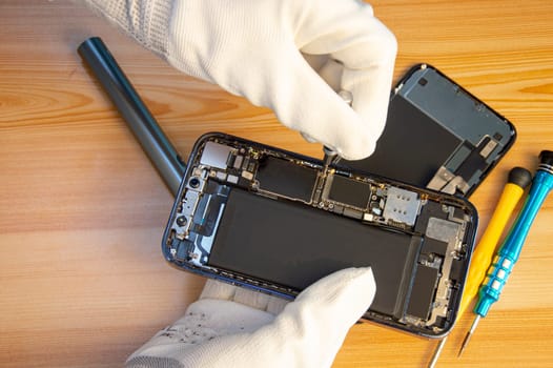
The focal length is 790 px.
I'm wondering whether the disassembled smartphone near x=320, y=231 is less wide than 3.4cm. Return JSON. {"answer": false}
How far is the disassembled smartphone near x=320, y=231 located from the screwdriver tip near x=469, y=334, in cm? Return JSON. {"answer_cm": 9.6}
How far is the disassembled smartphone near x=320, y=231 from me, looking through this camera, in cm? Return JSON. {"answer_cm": 37.9}
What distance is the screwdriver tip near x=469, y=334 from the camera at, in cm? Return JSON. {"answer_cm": 39.9}
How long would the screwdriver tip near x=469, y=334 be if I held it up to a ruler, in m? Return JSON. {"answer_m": 0.024}
